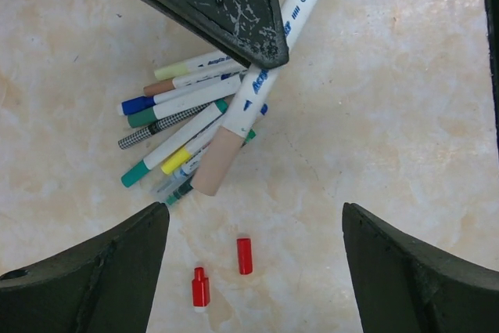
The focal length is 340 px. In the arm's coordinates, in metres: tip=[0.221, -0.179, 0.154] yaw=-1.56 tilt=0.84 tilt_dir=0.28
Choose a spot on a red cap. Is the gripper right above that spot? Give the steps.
Red cap: pixel (245, 258)
Where the gripper would land: (302, 181)
Gap right in the picture ≈ -0.048 m
Gap up in the picture ≈ -0.068 m
Picture right, in the arm's axes = (cos(yaw), sin(yaw)) = (cos(-1.56), sin(-1.56)) = (0.011, -1.000)
Picture up, in the arm's axes = (-sin(yaw), cos(yaw)) = (1.000, 0.011)
Move = gap right × picture right + gap up × picture up = -0.048 × (0.011, -1.000) + (-0.068) × (1.000, 0.011) = (-0.069, 0.047) m
Target = tip + move = (0.221, -0.179) + (-0.069, 0.047) = (0.152, -0.132) m
Distance to move = √((-0.069)² + 0.047²) = 0.083 m
Lined up (within 0.02 m)? 0.083 ≥ 0.02, so no
